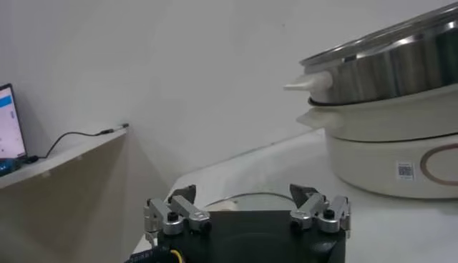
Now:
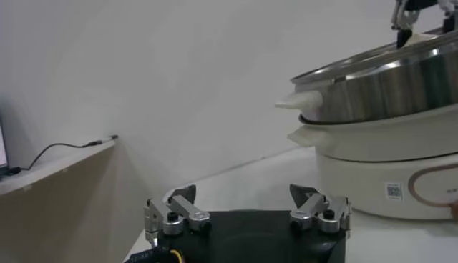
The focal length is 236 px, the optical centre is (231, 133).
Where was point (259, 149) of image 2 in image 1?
[268, 134]
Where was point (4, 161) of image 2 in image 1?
[22, 151]
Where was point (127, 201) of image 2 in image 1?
[139, 187]
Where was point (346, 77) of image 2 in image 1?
[357, 56]
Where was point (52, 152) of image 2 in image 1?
[66, 141]
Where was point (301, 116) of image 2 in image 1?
[310, 98]
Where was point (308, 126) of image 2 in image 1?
[317, 108]
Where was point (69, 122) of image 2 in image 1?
[80, 112]
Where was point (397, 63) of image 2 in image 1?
[410, 39]
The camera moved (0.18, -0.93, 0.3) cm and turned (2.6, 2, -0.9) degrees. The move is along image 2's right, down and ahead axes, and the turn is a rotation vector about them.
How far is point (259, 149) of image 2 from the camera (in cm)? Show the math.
Match in image 1: (268, 134)
Lens distortion: small
With the camera's turn undone = (268, 134) rotated by (-2.6, -2, 0.9) degrees = (260, 145)
Disparity in y = 145 - 149 = -4 px, too small to triangulate
Estimated depth ≈ 73.9 cm
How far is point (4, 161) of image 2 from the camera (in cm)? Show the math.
Match in image 1: (22, 151)
Lens distortion: small
With the camera's turn undone = (22, 151) rotated by (-2.6, -2, 0.9) degrees = (6, 159)
Disparity in x = 6 - 4 = 2 px, too small to triangulate
Estimated depth ≈ 69.5 cm
